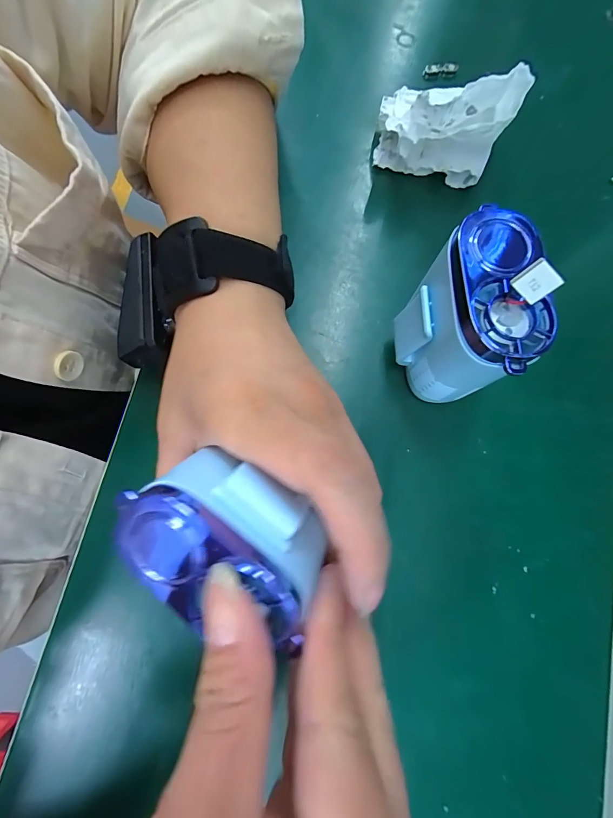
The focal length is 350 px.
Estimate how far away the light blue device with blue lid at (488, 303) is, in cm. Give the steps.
Edge pixels: (534, 227), (420, 400)
Actual span ≈ 10.3 cm
Span in the image = √((534 - 420)² + (400 - 227)²) = 207 px
Depth = focal length × actual span / span in the image = 350 × 10.3 / 207 = 17.4 cm
